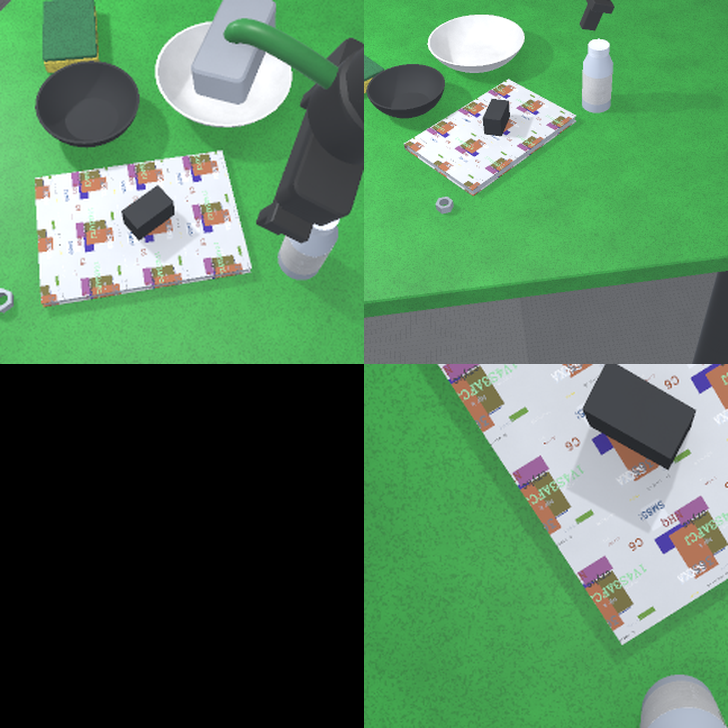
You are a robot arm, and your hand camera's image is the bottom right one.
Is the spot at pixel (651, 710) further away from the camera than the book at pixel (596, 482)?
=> no
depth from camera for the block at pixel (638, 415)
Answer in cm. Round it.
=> 23 cm
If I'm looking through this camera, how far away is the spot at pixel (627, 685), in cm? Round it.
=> 27 cm
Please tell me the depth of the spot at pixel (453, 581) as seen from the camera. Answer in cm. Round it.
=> 29 cm
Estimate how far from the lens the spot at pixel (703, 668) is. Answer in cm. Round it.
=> 26 cm
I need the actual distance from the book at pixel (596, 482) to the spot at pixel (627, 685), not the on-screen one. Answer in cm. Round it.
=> 11 cm
